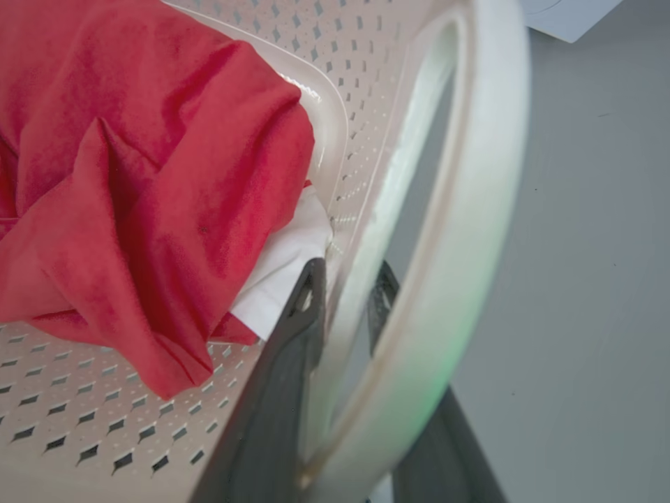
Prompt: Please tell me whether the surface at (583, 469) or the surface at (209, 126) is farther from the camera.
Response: the surface at (583, 469)

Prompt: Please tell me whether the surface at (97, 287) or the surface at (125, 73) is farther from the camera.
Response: the surface at (125, 73)

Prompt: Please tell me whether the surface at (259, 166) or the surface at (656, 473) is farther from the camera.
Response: the surface at (656, 473)

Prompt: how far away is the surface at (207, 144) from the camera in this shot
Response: 16.5 cm

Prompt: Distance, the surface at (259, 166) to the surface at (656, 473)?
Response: 55.9 cm

